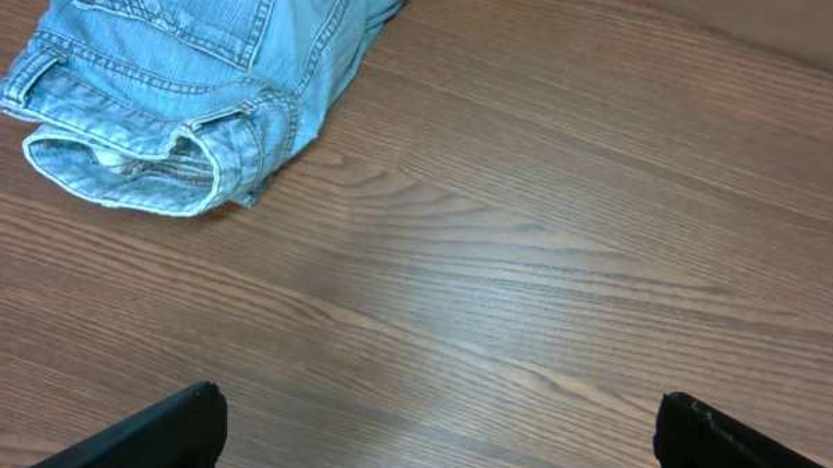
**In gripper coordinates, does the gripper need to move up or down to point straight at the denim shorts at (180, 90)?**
up

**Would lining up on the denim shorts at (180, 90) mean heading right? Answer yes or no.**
no

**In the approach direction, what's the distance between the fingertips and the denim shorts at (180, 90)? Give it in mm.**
288

